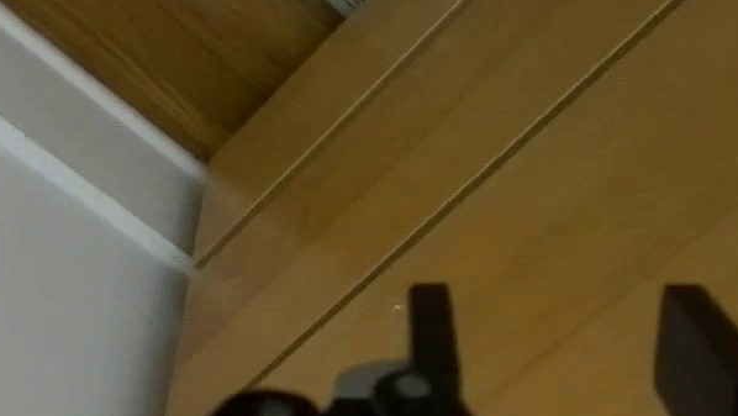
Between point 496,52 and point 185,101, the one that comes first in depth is point 496,52.
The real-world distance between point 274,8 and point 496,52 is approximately 37.6 centimeters.
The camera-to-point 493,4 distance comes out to 61.9 centimeters.
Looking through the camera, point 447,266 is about 45.8 centimeters away.
